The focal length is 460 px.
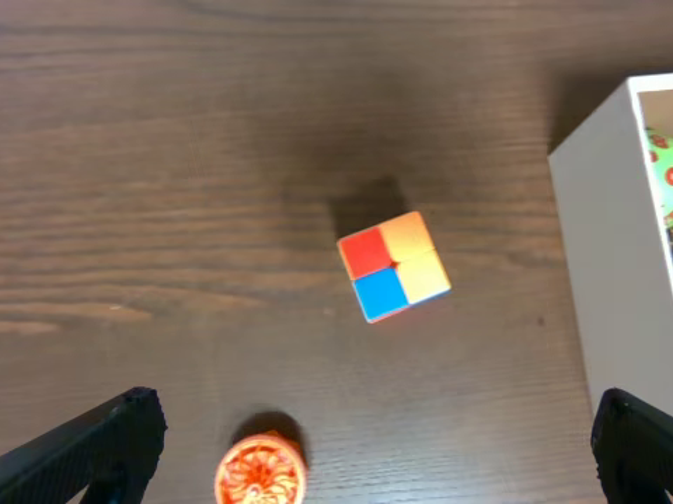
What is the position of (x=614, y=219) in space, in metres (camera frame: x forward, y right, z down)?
(0.234, 0.150, -0.018)

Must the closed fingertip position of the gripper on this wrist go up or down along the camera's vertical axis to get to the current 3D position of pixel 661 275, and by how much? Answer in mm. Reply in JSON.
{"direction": "up", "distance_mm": 23}

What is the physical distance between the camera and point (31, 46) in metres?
0.349

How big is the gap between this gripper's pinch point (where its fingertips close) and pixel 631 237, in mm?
194

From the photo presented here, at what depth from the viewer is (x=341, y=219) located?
0.312 m

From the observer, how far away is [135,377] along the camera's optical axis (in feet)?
0.990

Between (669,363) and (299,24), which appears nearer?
(669,363)

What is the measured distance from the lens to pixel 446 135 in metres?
0.319

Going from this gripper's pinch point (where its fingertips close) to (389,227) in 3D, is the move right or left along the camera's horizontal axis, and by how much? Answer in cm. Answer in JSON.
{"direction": "right", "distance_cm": 2.4}

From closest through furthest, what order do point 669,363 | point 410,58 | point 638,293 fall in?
point 669,363, point 638,293, point 410,58

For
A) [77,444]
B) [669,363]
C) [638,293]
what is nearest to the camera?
[77,444]

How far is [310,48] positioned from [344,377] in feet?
0.774

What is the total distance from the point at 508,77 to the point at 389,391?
0.783 feet

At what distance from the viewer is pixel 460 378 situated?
28.9cm

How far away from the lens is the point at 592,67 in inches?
12.67

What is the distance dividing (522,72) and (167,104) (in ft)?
0.848

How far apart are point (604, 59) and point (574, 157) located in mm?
111

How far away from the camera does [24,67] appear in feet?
1.138

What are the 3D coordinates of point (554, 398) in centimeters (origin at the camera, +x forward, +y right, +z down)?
(28.3, 14.1, 9.5)

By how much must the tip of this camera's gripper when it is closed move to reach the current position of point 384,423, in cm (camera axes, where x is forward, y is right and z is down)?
(19.2, 2.5, 7.5)

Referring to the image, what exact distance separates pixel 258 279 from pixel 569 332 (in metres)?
0.210

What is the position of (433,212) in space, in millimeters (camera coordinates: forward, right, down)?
(310, 67, -27)

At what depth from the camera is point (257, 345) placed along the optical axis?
0.301 meters

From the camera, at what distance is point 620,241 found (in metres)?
0.229

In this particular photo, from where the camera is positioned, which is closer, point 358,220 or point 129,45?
point 358,220

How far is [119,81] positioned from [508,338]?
328mm

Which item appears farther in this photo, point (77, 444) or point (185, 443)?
point (185, 443)
